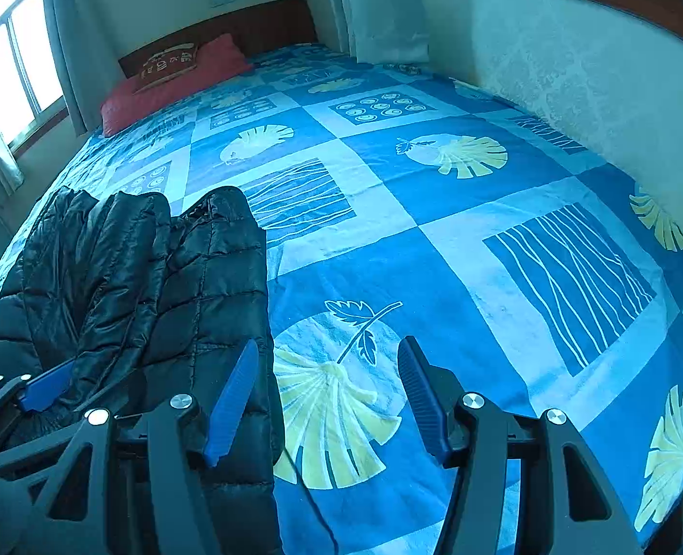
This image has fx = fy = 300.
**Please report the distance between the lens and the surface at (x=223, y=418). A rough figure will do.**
74 millimeters.

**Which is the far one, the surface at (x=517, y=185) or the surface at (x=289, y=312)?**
The surface at (x=517, y=185).

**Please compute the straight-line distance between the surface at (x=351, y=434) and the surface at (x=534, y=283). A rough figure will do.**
178 millimeters.

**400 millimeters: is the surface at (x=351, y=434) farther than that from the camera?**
No.

